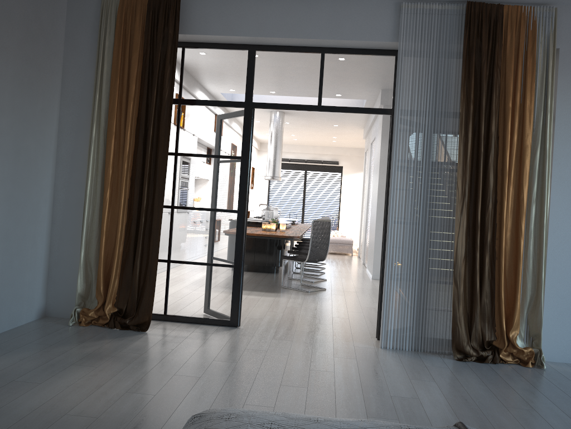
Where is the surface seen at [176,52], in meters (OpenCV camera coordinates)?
(-0.98, -1.33, 4.44)

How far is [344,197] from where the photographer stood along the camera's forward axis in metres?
17.1

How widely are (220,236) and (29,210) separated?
1.68 metres

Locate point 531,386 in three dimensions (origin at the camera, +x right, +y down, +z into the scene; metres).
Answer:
(1.78, 1.33, 3.58)

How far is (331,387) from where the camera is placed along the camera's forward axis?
3.29 m

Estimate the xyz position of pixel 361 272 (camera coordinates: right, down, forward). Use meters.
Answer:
(1.45, 1.37, 9.52)

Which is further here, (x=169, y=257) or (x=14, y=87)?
(x=169, y=257)

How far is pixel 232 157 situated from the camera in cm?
474

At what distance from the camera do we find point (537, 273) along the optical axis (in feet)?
13.7

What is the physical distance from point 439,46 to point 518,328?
2.50 meters

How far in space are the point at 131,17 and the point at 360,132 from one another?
974 centimetres

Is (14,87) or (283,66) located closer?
(14,87)

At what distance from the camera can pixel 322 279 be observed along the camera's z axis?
27.1 ft

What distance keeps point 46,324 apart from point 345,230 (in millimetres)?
13392

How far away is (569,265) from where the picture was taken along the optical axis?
4.25 meters

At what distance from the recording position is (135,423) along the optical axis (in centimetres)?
258

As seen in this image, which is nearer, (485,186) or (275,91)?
(485,186)

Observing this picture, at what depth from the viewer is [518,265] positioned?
162 inches

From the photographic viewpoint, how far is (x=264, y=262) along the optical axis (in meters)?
8.48

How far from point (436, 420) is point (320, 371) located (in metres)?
0.96

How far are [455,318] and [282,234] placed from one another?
3030mm
